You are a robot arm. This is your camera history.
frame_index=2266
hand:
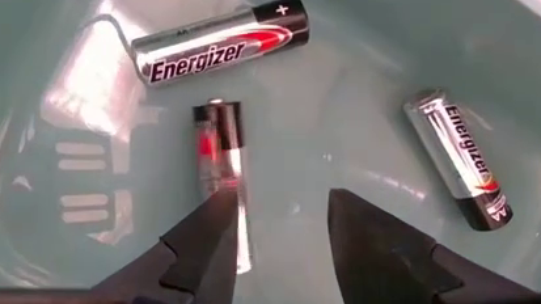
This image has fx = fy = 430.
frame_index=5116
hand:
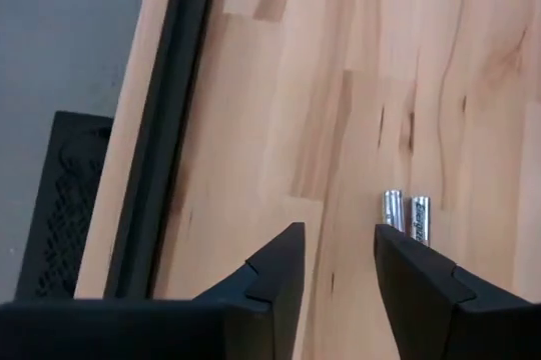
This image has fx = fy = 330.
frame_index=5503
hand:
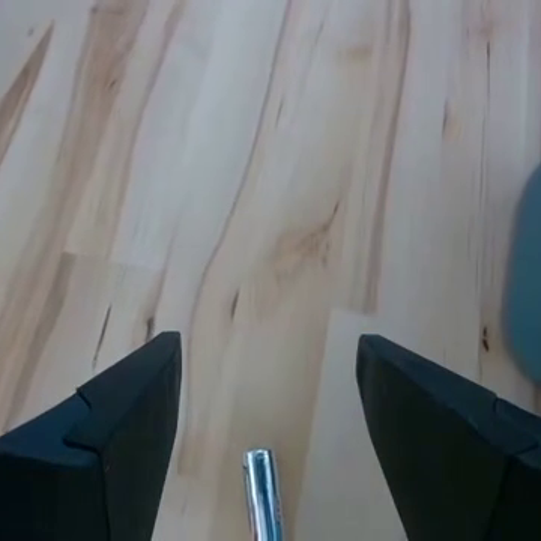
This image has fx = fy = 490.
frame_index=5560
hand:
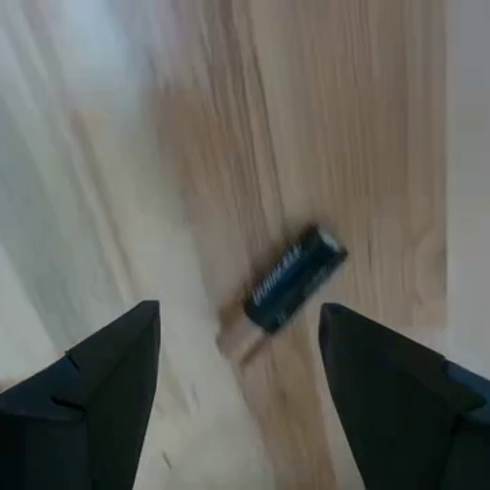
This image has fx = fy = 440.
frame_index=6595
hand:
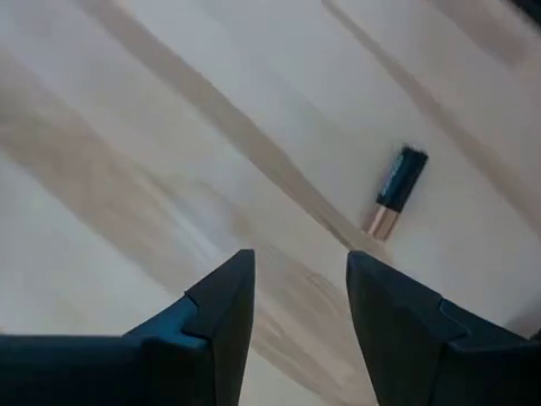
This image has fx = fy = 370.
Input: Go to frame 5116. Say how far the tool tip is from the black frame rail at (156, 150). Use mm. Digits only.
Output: 136
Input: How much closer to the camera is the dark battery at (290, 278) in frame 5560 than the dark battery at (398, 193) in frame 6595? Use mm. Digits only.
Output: 56
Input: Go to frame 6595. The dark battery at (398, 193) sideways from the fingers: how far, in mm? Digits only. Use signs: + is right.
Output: 55
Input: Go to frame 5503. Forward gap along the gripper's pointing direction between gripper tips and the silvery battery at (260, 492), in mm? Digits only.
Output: 62
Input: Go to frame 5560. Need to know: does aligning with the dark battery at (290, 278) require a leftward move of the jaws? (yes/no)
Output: No
